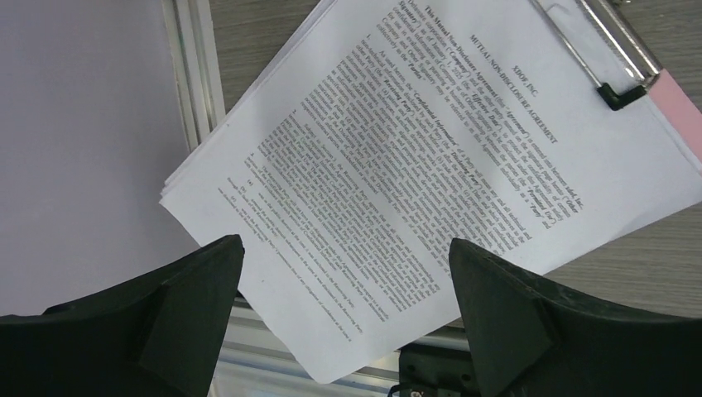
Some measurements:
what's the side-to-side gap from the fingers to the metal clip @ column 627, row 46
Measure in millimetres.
right 143 mm
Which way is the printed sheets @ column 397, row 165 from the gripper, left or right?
right
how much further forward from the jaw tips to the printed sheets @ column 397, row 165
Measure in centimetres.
about 8.6 cm
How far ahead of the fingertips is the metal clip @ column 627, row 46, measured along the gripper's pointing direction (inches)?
about 3.6 in
